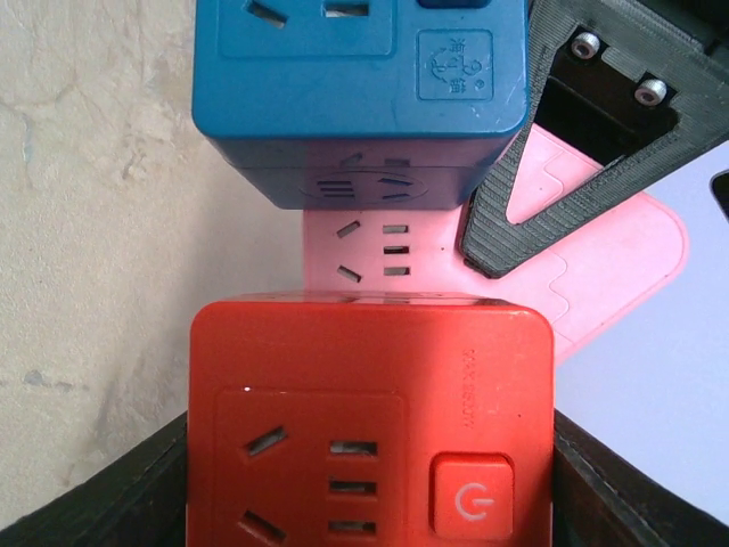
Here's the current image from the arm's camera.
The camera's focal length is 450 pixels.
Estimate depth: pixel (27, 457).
0.180 m
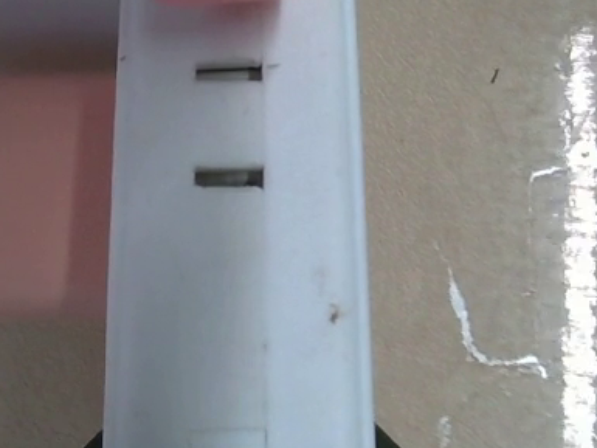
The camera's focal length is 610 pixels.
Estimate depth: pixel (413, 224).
0.152 m
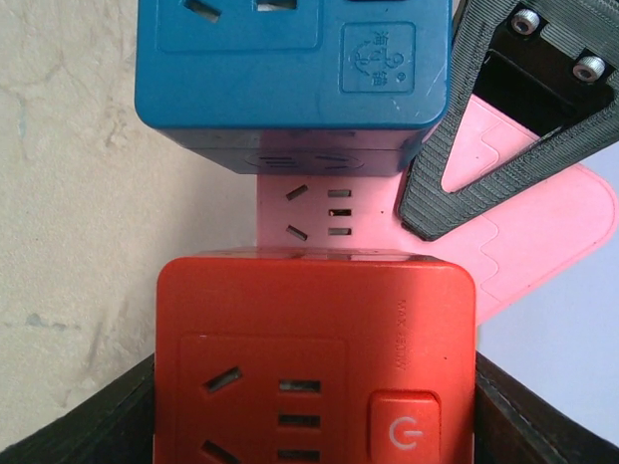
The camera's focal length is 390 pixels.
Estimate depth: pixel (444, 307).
0.068 m
